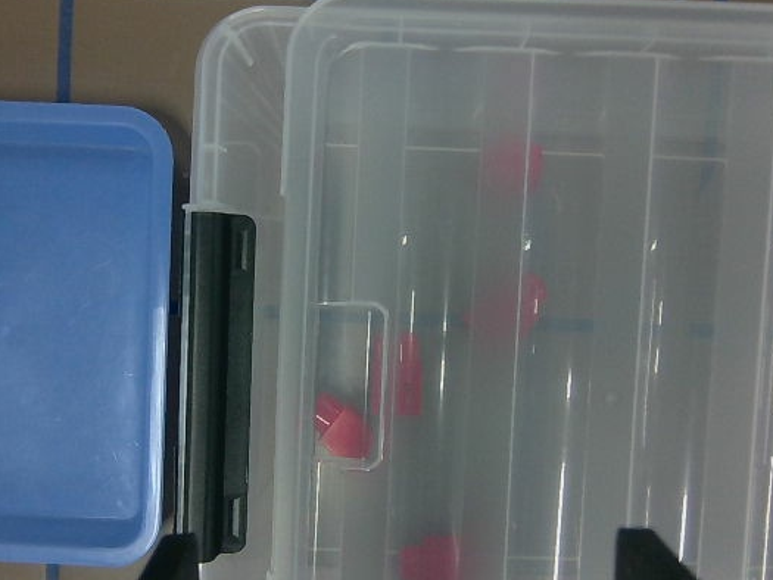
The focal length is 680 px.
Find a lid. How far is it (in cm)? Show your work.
Pixel: (24, 212)
Opposite edges: (10, 559), (24, 103)
Size in pixels = √((24 − 10)² + (559 − 103)²) = 456 px
Physical size ≈ 33.3 cm
Depth = focal length × physical size / size in pixels = 680 × 33.3 / 456 = 49.7 cm
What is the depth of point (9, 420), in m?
0.520
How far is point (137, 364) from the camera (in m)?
0.515
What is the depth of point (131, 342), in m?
0.514
